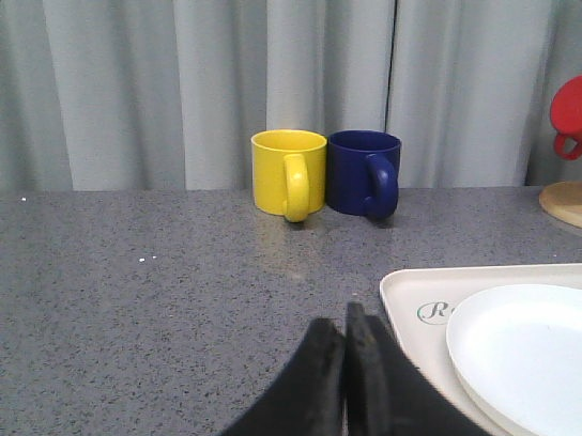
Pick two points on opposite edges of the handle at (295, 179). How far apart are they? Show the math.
True size: about 7.5 cm
Endpoints: (295, 154), (295, 221)
Apparent size = 221 - 154 = 67 px
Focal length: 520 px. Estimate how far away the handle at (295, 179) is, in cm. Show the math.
Distance = focal length * true size / apparent size = 520 * 7.5 / 67 = 58.2 cm
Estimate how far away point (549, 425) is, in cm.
33.8
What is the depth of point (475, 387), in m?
0.352
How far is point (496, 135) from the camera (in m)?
0.701
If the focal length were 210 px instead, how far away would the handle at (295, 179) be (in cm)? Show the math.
Distance = focal length * true size / apparent size = 210 * 7.5 / 67 = 23.5 cm
